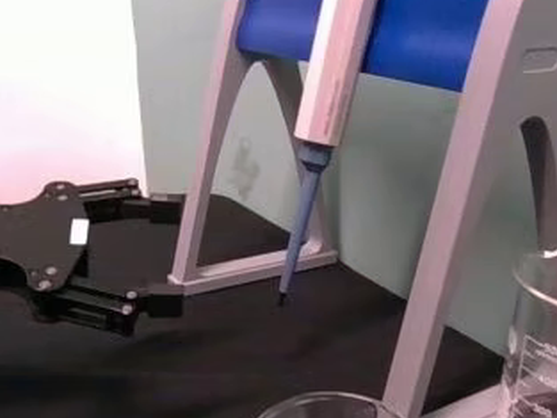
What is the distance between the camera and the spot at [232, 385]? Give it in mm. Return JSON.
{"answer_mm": 464}
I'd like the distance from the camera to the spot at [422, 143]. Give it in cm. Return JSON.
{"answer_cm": 55.7}
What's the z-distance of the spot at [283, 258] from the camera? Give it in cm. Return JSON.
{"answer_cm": 65.5}
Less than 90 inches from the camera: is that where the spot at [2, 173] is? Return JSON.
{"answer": true}
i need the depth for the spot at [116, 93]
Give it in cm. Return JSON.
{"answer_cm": 109.6}
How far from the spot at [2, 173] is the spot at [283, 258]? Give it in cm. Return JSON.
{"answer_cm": 58.4}
